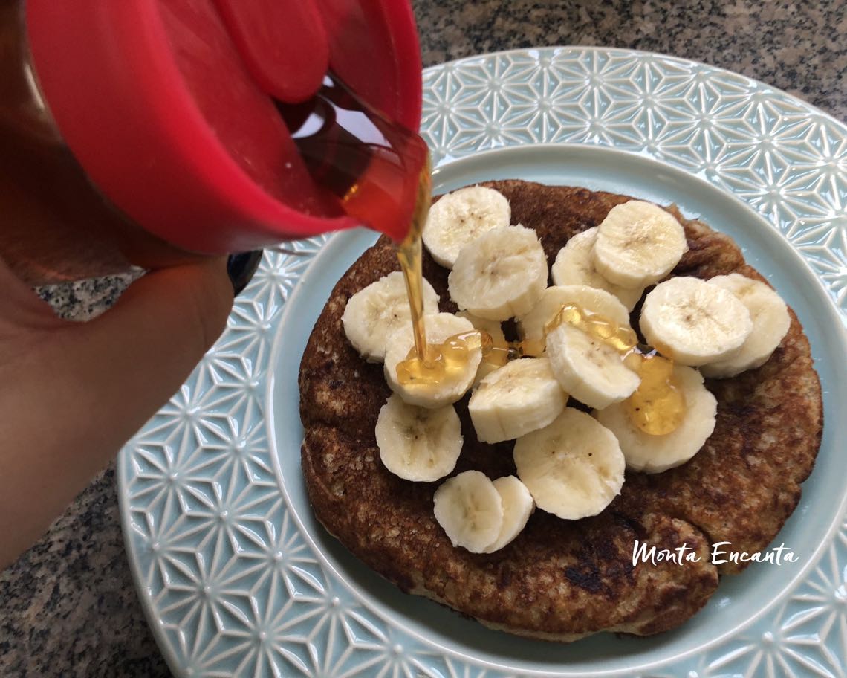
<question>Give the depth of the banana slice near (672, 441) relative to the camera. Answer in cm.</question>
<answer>28.9 centimetres</answer>
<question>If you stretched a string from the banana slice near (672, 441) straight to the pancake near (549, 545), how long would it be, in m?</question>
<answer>0.049 metres</answer>
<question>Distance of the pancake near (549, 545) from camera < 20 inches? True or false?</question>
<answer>True</answer>
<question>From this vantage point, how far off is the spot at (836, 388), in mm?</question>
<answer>320 millimetres</answer>
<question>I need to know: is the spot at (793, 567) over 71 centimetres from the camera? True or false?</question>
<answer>False</answer>
